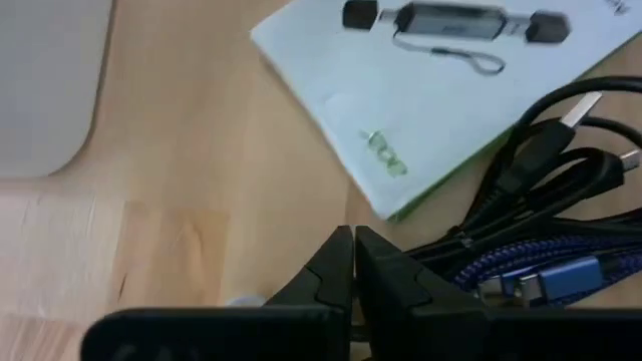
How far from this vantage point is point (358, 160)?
113 mm

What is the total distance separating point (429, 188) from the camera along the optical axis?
109 millimetres

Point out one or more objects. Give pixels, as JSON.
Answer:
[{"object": "black cable", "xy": [562, 171]}]

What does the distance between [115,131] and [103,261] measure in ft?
0.172

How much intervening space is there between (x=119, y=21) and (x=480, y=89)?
0.150 metres

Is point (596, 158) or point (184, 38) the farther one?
point (184, 38)

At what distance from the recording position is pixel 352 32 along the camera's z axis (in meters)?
0.123

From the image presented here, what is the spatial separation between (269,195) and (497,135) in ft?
0.277

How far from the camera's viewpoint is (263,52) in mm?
131

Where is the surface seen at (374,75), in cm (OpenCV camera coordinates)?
(1.9, -3.9, 11.8)

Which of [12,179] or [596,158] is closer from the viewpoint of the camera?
[596,158]

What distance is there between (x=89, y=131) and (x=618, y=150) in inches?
8.09

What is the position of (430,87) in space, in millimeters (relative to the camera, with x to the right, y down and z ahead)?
(38, -34, 116)

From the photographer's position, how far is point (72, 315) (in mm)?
126

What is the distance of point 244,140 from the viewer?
5.07 inches

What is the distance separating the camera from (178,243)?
4.98 inches

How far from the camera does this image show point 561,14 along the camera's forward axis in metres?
0.117
